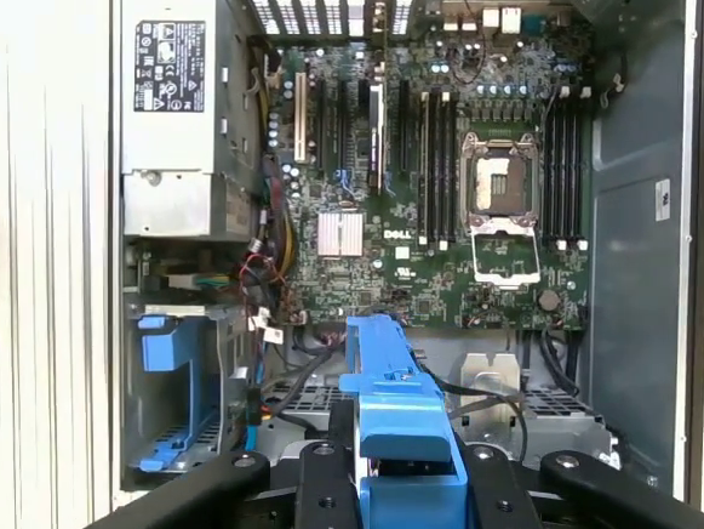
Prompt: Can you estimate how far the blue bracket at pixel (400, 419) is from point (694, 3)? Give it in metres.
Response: 0.393 m

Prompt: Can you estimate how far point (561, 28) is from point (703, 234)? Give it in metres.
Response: 0.254 m

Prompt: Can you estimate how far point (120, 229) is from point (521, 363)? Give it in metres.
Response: 0.403 m

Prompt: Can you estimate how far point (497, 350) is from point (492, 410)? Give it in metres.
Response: 0.112 m

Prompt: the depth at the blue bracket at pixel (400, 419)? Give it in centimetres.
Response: 10.2 cm

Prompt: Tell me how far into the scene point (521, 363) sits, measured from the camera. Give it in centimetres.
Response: 50.5 cm

